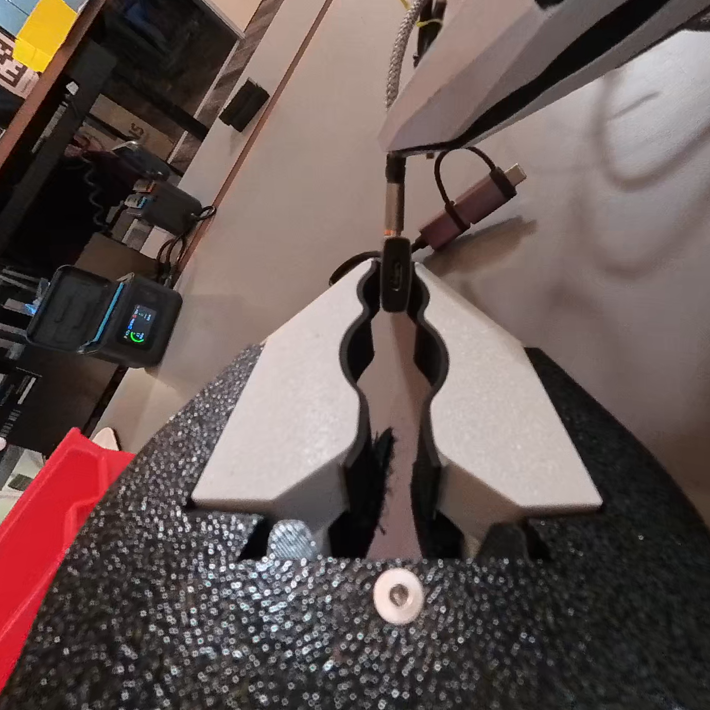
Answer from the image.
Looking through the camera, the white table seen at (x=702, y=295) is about 12.6 centimetres away.
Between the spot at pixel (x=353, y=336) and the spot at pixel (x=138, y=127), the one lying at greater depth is the spot at pixel (x=138, y=127).
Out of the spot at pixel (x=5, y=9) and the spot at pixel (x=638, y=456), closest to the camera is the spot at pixel (x=638, y=456).
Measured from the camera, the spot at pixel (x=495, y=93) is 8.7 centimetres away.
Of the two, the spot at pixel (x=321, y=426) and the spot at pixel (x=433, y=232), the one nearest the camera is the spot at pixel (x=321, y=426).
